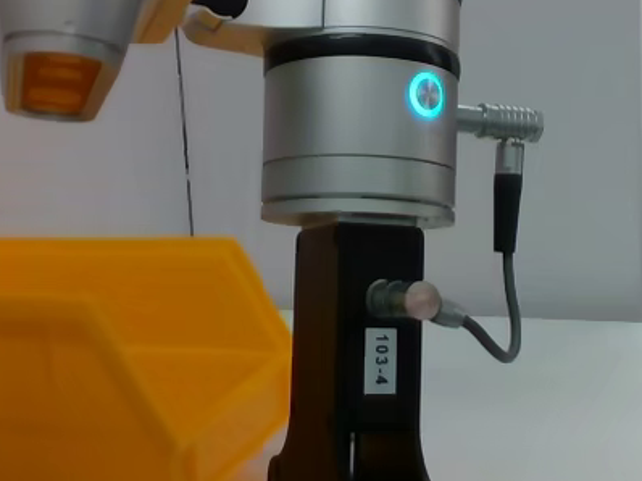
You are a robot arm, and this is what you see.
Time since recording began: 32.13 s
> Is the camera more than 85 cm away from the point at 58,373? Return JSON.
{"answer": false}
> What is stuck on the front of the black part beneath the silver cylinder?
A white label
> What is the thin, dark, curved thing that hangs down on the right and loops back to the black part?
It is a cable with metal connectors at its ends.
> the depth at the surface at 460,262? Use centimeters. Return JSON.
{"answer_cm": 83.1}
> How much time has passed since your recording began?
32.13 s
> Check if the surface at 144,443 is closer to camera than the surface at 607,223. Return JSON.
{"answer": true}
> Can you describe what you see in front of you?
A silver robotic arm part with a glowing ring and a cable is joined to a black piece below it. A bright yellow-orange plastic container is on the left. The background is plain and pale.
